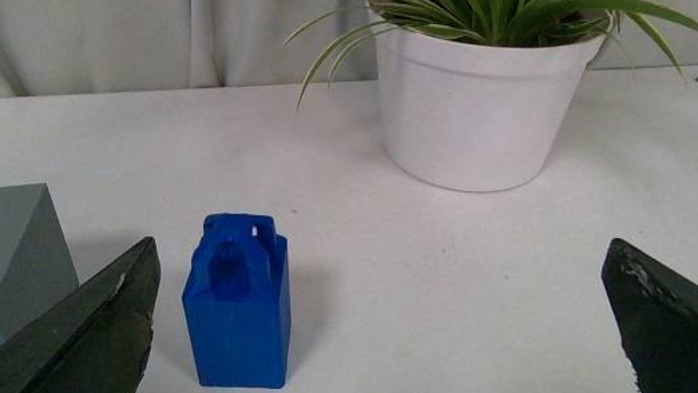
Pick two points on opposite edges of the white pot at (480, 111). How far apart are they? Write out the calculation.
Physical span ≈ 14.3 cm
Edges: (380, 106), (564, 114)
Apparent span = √((564 − 380)² + (114 − 106)²) = 184 px
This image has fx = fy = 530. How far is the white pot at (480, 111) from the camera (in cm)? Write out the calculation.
Distance from the camera = focal length × physical span / apparent span = 530 × 14.3 / 184 = 41.2 cm
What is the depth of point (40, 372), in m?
0.07
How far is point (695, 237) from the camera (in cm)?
38.4
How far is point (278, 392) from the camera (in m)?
0.28
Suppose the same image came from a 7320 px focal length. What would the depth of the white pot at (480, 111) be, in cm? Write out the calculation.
Distance from the camera = focal length × physical span / apparent span = 7320 × 14.3 / 184 = 568.9 cm
